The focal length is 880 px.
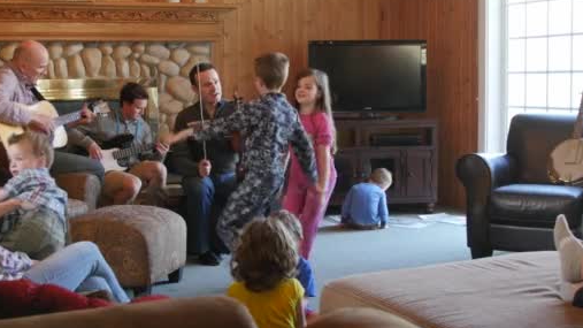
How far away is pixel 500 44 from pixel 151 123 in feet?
9.14

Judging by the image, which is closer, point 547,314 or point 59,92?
point 547,314

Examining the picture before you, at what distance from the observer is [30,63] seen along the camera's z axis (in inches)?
207

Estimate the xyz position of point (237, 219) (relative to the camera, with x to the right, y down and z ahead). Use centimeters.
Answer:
(-26, 27, 424)

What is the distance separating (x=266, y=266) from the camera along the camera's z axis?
2502 mm

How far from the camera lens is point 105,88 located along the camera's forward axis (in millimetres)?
6685

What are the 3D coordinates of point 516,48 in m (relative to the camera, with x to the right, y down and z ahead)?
(1.74, -0.89, 6.79)

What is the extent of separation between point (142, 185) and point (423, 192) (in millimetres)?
2577

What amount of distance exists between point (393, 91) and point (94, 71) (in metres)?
2.37

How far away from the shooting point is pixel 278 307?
2484mm

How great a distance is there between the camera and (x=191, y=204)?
204 inches

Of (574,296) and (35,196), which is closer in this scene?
(574,296)

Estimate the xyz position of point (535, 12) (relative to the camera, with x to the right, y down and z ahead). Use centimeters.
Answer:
(183, -114, 657)

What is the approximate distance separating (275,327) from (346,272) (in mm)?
2440

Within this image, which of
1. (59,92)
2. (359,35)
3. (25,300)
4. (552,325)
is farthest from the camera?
(359,35)

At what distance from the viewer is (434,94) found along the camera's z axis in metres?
7.50

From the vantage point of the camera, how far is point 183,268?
4970 mm

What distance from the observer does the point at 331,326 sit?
5.71 ft

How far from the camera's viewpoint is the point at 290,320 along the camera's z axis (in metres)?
2.50

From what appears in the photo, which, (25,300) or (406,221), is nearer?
(25,300)

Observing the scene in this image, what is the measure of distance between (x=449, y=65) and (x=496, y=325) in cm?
506

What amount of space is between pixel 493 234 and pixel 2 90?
9.55 ft

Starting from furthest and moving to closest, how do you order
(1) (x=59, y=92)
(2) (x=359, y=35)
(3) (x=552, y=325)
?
(2) (x=359, y=35), (1) (x=59, y=92), (3) (x=552, y=325)
